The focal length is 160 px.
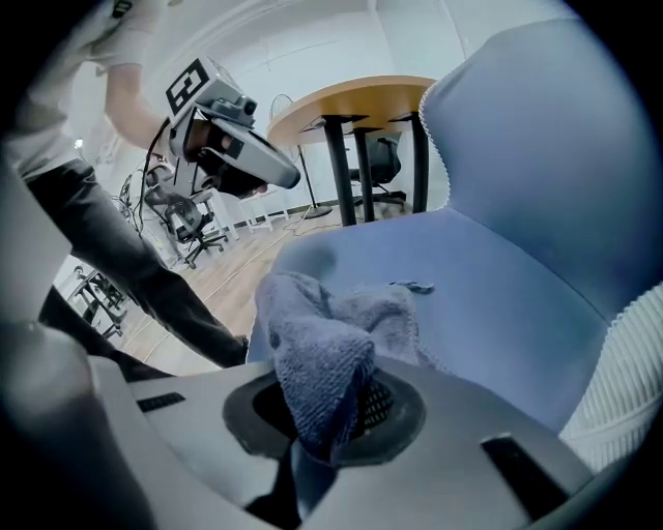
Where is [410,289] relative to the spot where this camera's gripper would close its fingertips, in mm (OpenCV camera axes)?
(90, -32, 48)

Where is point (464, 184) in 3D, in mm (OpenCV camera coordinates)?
(248, -160, 220)

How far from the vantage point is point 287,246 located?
300mm

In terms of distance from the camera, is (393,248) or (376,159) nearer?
(393,248)

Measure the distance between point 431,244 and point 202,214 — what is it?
2.065 metres

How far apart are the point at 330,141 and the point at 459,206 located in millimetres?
565

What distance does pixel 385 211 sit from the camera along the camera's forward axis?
59.32 inches

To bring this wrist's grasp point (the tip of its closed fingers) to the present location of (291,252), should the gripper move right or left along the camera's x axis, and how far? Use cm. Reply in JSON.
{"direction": "left", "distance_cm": 6.7}

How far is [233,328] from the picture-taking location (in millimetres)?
692

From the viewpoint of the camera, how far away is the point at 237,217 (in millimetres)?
2020

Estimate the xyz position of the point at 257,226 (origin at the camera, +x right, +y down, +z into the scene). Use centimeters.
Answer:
(-94.4, -54.9, 182.0)

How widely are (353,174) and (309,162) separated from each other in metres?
0.804

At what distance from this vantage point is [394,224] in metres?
0.279

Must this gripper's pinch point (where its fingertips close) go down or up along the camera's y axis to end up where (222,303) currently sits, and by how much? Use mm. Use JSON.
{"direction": "down", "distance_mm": 163}

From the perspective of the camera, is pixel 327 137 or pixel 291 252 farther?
pixel 327 137

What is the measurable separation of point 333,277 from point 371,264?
0.053 m

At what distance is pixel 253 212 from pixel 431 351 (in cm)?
241.3

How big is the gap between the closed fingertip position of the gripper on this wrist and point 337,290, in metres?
0.080

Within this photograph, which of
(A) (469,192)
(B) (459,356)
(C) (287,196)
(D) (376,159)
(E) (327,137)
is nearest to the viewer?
(B) (459,356)

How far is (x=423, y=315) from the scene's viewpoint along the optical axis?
12.8cm

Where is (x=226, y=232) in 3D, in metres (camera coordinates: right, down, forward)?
(-1.577, -0.557, 2.035)

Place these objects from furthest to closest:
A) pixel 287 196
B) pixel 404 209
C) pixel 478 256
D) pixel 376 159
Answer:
pixel 287 196 → pixel 404 209 → pixel 376 159 → pixel 478 256

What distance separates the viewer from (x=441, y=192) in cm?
92.6

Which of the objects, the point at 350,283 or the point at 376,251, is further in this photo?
the point at 376,251

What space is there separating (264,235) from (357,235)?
1.604 m

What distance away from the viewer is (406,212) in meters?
1.410

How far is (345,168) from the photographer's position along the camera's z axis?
0.607 metres
